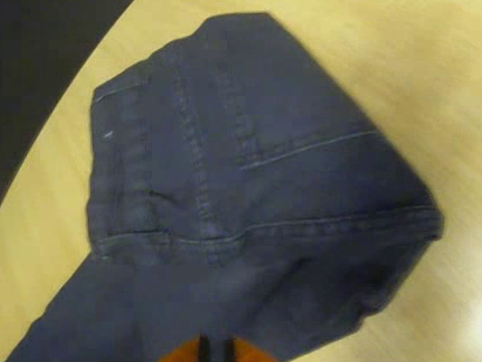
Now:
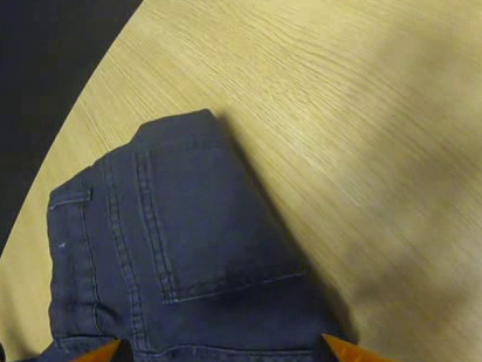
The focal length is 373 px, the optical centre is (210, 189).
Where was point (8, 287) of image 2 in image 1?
[5, 244]
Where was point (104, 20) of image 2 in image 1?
out of view
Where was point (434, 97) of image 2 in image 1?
[461, 13]
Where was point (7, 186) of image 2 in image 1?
[19, 123]
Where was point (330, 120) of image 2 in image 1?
[378, 28]
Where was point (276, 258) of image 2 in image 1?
[356, 119]
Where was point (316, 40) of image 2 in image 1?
out of view
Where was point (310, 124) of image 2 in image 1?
[360, 31]
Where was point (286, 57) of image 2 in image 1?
out of view
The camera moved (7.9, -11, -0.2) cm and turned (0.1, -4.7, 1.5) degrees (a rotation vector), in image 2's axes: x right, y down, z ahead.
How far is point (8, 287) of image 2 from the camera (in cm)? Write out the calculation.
Same point in image 1: (5, 244)
Lens distortion: too large to triangulate
Depth by eye ≈ 66.6 cm
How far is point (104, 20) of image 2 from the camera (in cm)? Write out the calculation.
Same point in image 1: out of view, so can't triangulate
Depth by eye ≈ 47.5 cm
